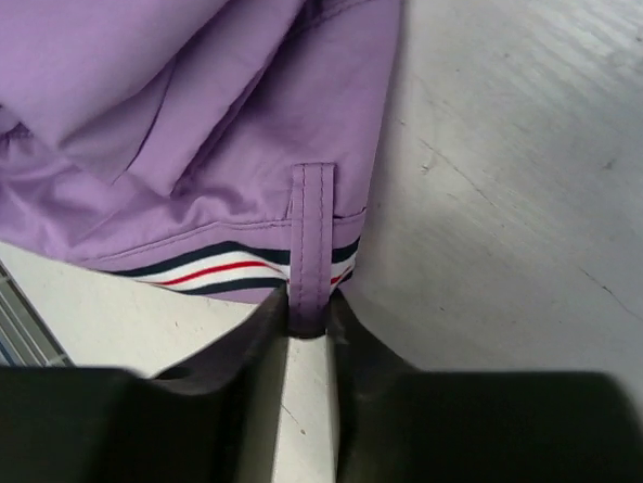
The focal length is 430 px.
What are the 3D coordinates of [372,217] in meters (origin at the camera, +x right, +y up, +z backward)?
(0.017, 0.008, -0.146)

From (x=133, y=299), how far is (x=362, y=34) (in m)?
0.198

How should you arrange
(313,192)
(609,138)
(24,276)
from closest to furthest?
(609,138)
(313,192)
(24,276)

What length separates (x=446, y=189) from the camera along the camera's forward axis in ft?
0.424

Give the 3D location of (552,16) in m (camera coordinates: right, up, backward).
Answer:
(0.057, 0.055, -0.104)

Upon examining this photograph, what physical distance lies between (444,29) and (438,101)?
0.75 inches

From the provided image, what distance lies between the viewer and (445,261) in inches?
5.29

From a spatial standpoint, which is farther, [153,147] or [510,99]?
[153,147]

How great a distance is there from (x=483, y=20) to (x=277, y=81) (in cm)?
6.2

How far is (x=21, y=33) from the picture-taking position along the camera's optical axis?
115 mm

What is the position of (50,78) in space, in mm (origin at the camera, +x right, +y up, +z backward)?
(-74, 44, -116)

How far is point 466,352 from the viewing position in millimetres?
137

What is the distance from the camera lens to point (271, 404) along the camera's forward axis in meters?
0.100

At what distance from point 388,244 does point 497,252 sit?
0.035m

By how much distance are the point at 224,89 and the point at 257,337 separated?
7.5 cm

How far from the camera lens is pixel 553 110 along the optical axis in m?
0.109

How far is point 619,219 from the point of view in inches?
4.15

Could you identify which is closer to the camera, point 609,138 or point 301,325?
point 609,138

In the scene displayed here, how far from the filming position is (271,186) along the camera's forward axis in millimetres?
134

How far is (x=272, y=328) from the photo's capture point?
104 mm

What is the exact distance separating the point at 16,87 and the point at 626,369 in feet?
0.603

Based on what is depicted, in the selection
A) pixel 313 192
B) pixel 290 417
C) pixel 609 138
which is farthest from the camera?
pixel 290 417

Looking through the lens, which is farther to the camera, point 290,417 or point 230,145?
point 290,417
